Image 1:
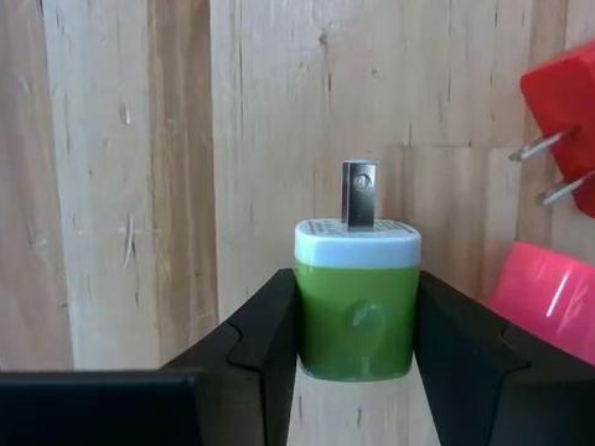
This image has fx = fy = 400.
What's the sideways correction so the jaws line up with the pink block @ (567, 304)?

Right 4.8 cm

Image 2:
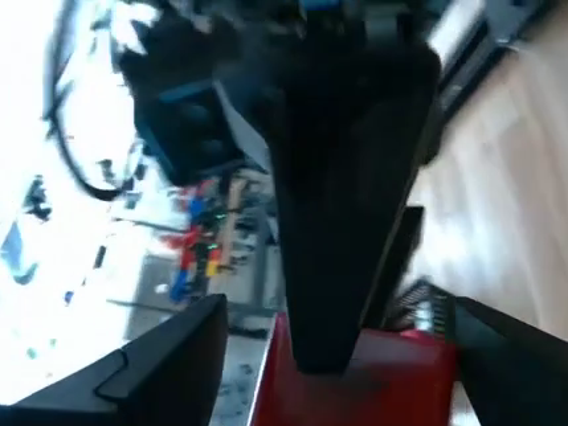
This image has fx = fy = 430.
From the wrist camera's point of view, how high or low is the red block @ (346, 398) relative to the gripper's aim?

Down 1.1 cm

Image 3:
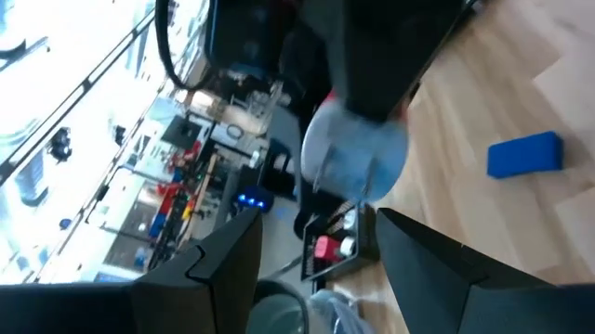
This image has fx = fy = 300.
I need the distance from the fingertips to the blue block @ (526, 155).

27.6 cm

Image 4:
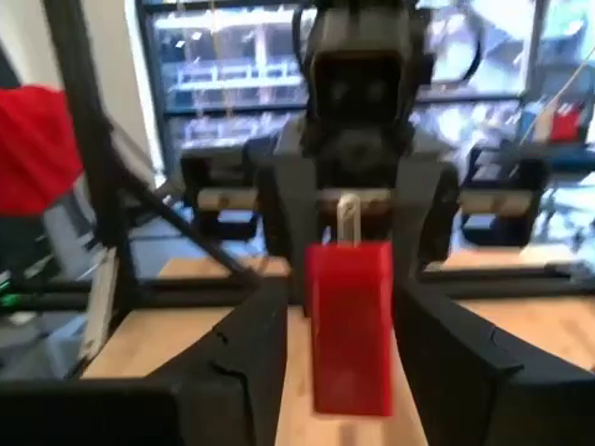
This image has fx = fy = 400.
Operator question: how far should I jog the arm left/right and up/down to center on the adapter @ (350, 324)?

Right 0.2 cm, down 1.8 cm

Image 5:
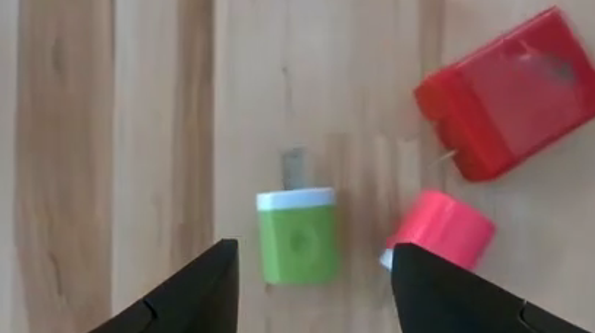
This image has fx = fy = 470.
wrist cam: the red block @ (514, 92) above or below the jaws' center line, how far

Up 3.0 cm

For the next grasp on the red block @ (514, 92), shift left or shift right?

Right

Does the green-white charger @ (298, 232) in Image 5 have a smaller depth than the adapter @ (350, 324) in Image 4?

No

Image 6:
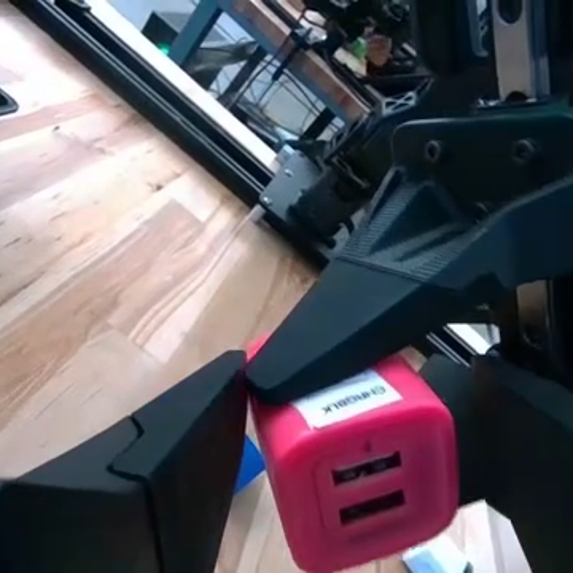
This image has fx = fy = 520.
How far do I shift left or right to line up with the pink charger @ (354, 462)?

Left 0.3 cm

